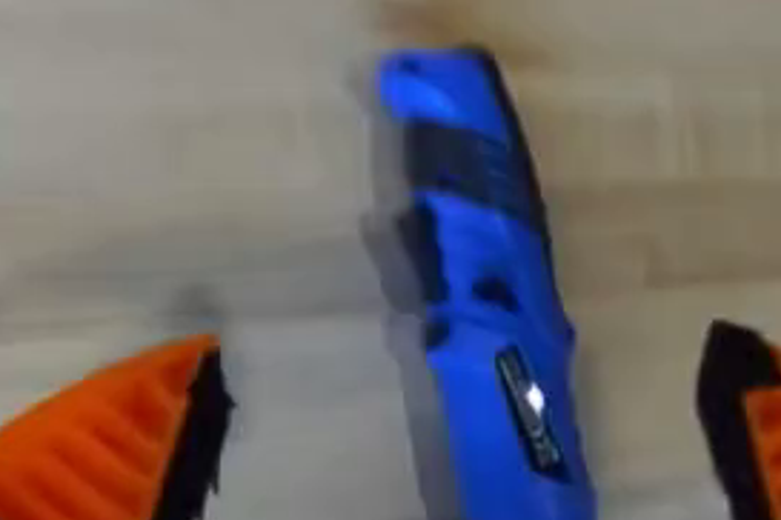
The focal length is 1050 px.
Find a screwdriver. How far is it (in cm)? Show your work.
Position in the image: (473, 221)
Edges: (432, 372), (572, 341)
Apparent size = √((572 − 432)² + (372 − 341)²) = 143 px
Real size ≈ 4.9 cm
Distance = focal length × real size / apparent size = 1050 × 4.9 / 143 = 36.0 cm
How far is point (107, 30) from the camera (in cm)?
34.8
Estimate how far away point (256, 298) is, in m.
0.361
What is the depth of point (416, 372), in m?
0.380
